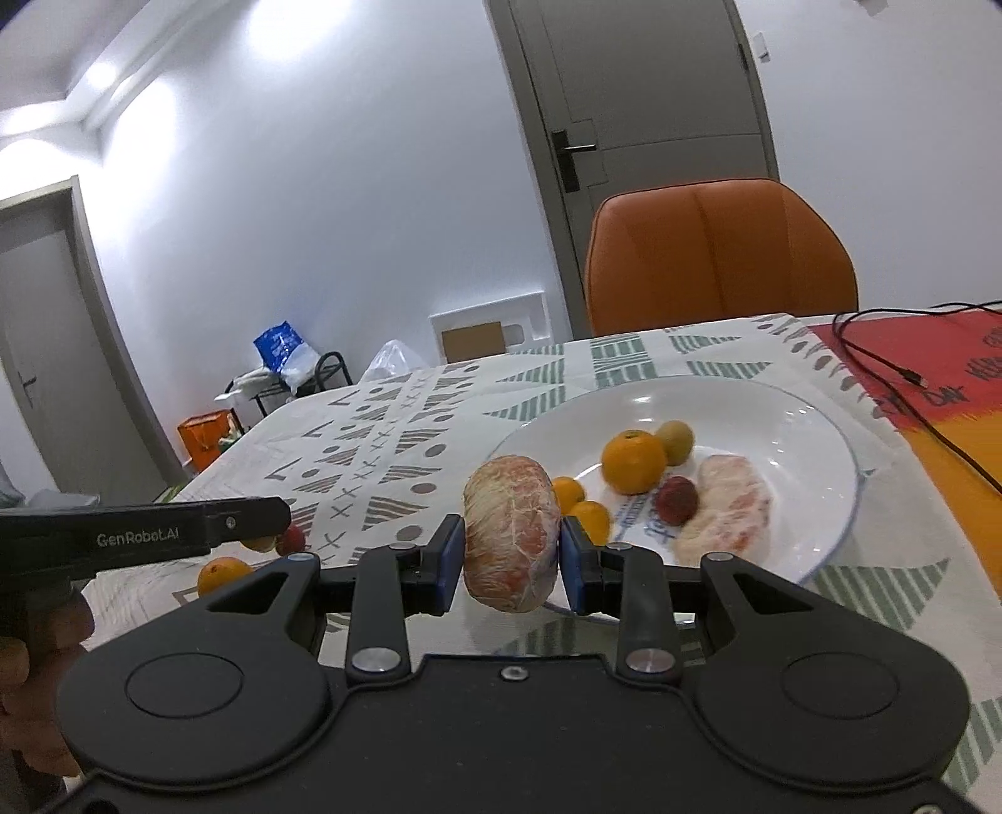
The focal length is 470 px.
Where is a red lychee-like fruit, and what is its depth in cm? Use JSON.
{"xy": [678, 499], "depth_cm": 22.6}
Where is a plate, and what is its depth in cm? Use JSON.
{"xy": [815, 439], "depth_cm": 22.1}
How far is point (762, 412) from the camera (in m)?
0.262
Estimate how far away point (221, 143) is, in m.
1.549
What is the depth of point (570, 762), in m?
0.039
